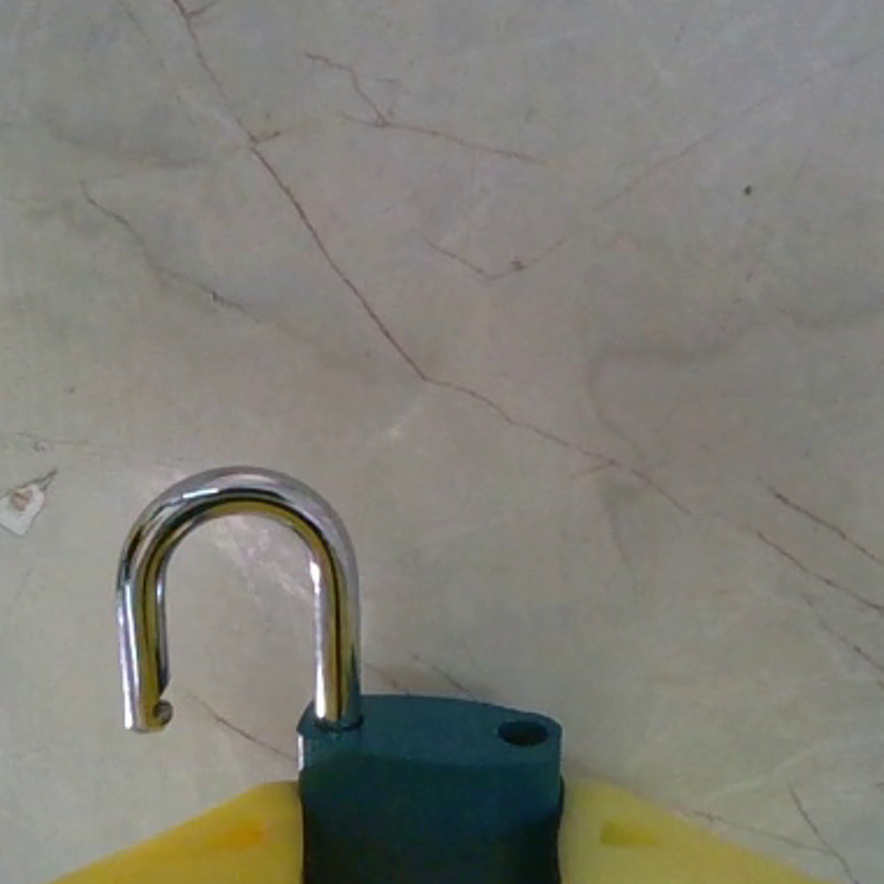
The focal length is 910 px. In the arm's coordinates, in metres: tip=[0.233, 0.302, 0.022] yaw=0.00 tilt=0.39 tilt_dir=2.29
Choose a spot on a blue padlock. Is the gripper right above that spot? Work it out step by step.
Blue padlock: at (424, 783)
Going straight down, the gripper lands at: (427, 838)
Offset right in the picture: about 0.002 m
Offset up in the picture: about 0.011 m
Picture right, in the arm's axes = (cos(yaw), sin(yaw)) = (cos(0.00), sin(0.00)) = (1.000, 0.000)
Picture up, in the arm's axes = (-sin(yaw), cos(yaw)) = (0.000, 1.000)
Move = offset right * picture right + offset up * picture up = 0.002 * (1.000, 0.000) + 0.011 * (0.000, 1.000) = (0.002, 0.011) m
Goal = tip + move = (0.233, 0.302) + (0.002, 0.011) = (0.235, 0.313) m
Length of the move = sqrt(0.002^2 + 0.011^2) = 0.011 m
Lined up (within 0.02 m)? 0.011 < 0.02, so yes
